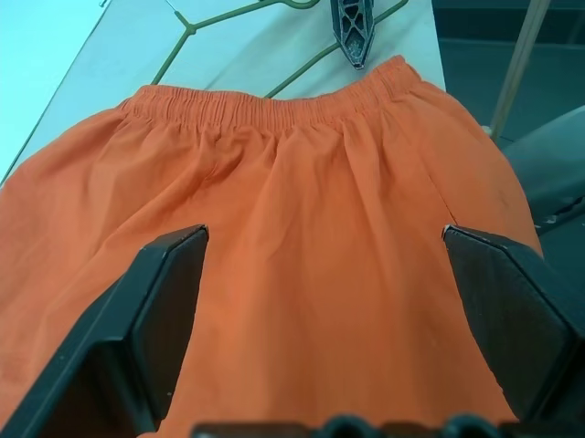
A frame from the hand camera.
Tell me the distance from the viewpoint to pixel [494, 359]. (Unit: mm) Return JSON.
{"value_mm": 80}
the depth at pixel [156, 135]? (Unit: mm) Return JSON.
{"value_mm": 239}
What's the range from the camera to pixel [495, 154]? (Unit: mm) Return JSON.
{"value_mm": 192}
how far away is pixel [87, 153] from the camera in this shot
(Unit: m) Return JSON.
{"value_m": 0.243}
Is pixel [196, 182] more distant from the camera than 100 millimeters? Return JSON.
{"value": true}
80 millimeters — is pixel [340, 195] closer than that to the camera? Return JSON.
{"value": false}
